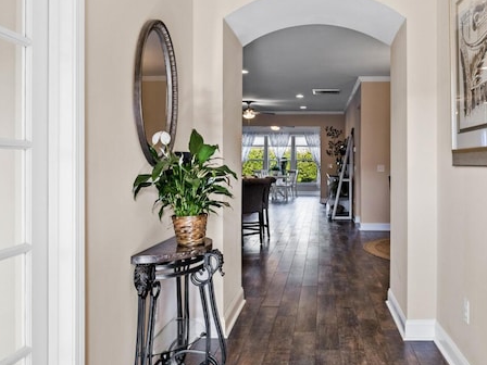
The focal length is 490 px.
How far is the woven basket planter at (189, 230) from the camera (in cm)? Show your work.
Edge pixels: (189, 215), (189, 250)
Physical size ≈ 17.4 cm
Size in the image = 250 − 215 = 35 px
Distance = focal length × physical size / size in the image = 490 × 17.4 / 35 = 243.6 cm
